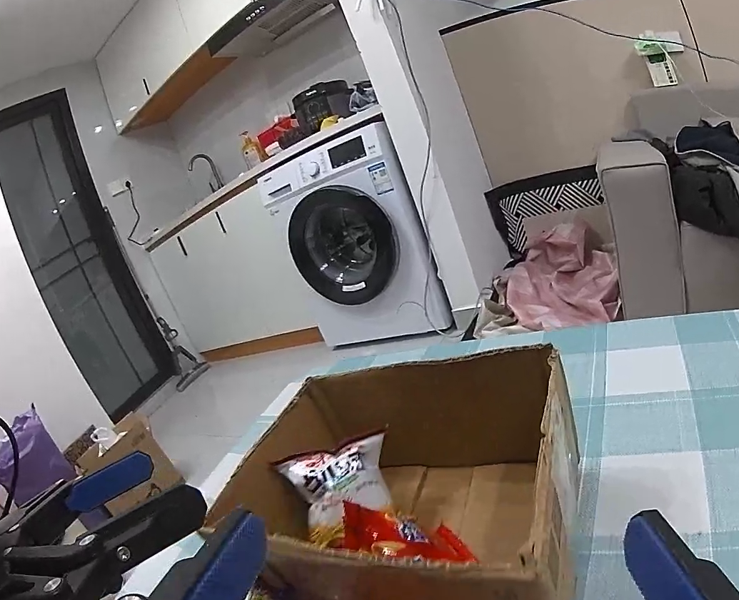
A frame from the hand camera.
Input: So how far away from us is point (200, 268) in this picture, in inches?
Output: Roughly 100.5in
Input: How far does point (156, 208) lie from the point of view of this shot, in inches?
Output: Roughly 111.4in
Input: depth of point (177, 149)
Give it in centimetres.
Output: Roughly 299.5cm
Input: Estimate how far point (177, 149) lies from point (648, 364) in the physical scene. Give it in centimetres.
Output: Roughly 340.3cm
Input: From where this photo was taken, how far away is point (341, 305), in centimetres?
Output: Roughly 199.2cm
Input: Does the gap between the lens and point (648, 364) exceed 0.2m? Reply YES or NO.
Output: YES
